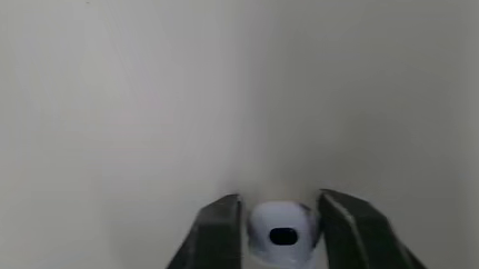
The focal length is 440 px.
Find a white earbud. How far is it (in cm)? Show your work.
Pixel: (282, 228)
Edge pixels: (255, 258), (316, 258)
Span in the image = 316 - 255 = 61 px
Physical span ≈ 1.4 cm
Distance from the camera = focal length × physical span / span in the image = 440 × 1.4 / 61 = 10.1 cm
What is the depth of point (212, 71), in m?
0.094
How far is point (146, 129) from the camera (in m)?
0.099
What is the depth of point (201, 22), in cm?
9.0
